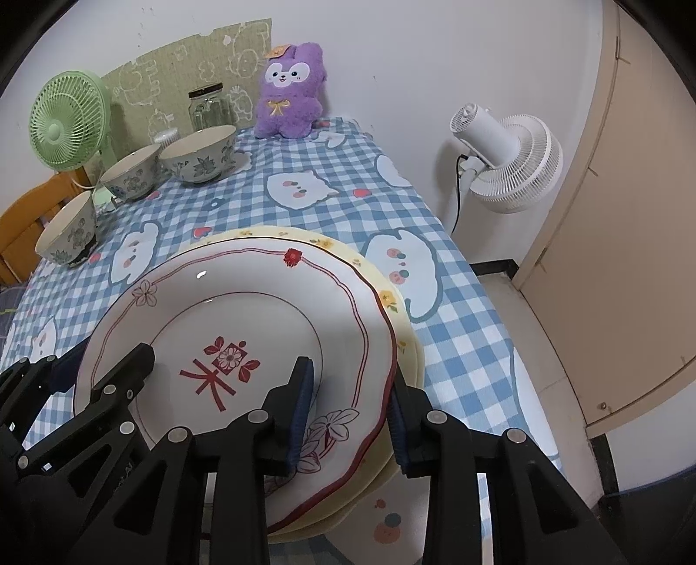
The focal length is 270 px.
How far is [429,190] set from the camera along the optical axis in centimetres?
76.8

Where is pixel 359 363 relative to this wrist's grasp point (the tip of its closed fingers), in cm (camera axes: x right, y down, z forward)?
(0.5, -0.9, -1.7)

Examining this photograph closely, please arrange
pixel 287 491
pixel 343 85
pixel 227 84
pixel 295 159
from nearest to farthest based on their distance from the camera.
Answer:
pixel 287 491 < pixel 295 159 < pixel 227 84 < pixel 343 85

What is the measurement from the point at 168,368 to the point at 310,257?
4.27 inches

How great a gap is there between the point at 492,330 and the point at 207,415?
0.209 meters

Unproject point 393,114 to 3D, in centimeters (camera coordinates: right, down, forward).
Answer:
(11.8, -46.5, 55.5)

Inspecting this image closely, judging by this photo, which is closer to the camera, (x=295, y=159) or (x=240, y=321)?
(x=240, y=321)

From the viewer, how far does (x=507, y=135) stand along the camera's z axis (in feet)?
1.449

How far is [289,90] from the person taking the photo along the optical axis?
379 millimetres

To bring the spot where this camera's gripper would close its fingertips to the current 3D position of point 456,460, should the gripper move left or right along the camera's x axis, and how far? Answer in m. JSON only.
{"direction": "right", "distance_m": 0.028}

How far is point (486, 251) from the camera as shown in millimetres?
1095

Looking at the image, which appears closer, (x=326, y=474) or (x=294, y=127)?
(x=326, y=474)

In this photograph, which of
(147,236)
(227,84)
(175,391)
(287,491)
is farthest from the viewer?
(227,84)

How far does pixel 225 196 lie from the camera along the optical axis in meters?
0.314

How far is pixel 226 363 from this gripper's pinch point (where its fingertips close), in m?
0.067

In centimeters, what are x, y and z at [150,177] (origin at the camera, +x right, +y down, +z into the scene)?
(-31.9, -19.8, 31.6)

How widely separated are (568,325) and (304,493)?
1277 millimetres

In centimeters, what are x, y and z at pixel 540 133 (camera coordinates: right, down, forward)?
(43.9, -37.4, 39.8)

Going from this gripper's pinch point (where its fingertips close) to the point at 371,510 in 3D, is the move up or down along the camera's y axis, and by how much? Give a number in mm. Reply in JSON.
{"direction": "down", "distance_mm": 86}

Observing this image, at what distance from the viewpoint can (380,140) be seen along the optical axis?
2.001 ft

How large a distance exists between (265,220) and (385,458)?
0.835ft

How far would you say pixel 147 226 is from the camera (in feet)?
0.925

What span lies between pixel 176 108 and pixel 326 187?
1.570ft

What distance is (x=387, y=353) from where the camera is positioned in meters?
0.108

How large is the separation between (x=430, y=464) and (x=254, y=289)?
13.3 cm

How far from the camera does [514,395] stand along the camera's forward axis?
158 millimetres

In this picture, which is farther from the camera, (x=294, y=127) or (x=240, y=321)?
(x=294, y=127)
